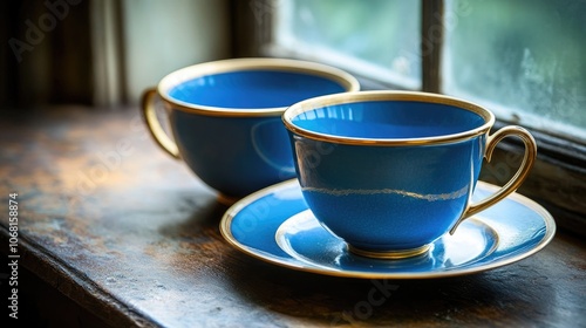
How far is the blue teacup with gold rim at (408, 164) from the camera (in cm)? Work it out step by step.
Edge pixels: (293, 155), (536, 155)
Physical size ≈ 11.3 cm
Apparent size = 536 − 293 = 243 px
Focal length ≈ 1680 px
Distance = focal length × physical size ÷ apparent size = 1680 × 11.3 ÷ 243 = 78.1 cm
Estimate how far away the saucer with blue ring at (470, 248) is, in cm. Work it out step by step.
Edge pixels: (219, 221), (548, 242)
Physical size ≈ 16.0 cm
Apparent size = √((548 − 219)² + (242 − 221)²) = 330 px
Distance = focal length × physical size ÷ apparent size = 1680 × 16.0 ÷ 330 = 81.5 cm
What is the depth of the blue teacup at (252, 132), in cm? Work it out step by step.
Edge pixels: (144, 91), (359, 90)
Physical size ≈ 11.4 cm
Apparent size = √((359 − 144)² + (91 − 90)²) = 215 px
Distance = focal length × physical size ÷ apparent size = 1680 × 11.4 ÷ 215 = 89.1 cm
